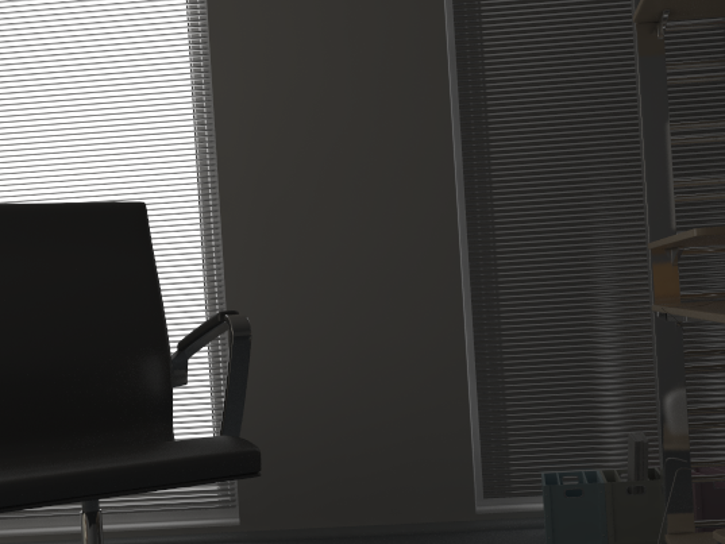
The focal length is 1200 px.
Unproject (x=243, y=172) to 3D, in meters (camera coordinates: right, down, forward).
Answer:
(-0.40, -0.34, 4.08)

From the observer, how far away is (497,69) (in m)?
4.04

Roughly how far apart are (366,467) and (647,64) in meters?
1.68

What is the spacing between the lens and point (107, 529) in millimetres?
4157

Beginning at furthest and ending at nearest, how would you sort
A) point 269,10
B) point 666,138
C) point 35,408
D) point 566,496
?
1. point 269,10
2. point 566,496
3. point 666,138
4. point 35,408

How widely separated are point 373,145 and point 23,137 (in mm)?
1238

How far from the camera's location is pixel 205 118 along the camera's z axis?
4159mm

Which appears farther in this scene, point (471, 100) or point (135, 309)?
point (471, 100)

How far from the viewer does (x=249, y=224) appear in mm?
4073

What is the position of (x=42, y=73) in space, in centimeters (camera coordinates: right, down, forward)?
(-111, -69, 423)

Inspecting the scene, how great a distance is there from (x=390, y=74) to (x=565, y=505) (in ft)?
4.99

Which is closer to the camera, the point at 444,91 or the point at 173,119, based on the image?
the point at 444,91

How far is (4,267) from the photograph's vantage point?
8.37 ft

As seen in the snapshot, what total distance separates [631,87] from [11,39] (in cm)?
220

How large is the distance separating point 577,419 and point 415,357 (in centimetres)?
59

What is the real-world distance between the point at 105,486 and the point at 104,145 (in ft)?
8.05

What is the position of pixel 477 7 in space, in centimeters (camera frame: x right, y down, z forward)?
(39, -89, 405)

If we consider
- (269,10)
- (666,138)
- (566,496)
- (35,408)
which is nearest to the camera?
(35,408)

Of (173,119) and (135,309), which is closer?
(135,309)

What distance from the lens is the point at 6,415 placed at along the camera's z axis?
248 cm

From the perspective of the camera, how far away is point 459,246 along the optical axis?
403 cm

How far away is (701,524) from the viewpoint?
10.1 ft

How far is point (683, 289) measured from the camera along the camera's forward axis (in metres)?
3.95
